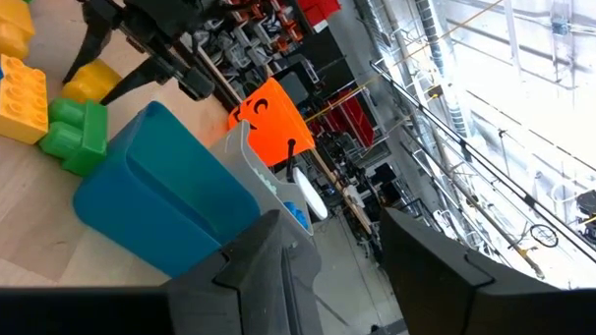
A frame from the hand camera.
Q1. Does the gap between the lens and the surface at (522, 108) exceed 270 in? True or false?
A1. false

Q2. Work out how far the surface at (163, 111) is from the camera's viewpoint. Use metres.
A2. 0.313 m

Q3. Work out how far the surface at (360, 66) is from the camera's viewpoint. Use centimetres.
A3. 399.6 cm

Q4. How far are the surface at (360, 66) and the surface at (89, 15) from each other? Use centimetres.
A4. 398.6 cm

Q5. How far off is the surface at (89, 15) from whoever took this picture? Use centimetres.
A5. 30.3 cm

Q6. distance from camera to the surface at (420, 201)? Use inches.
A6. 169.9 in

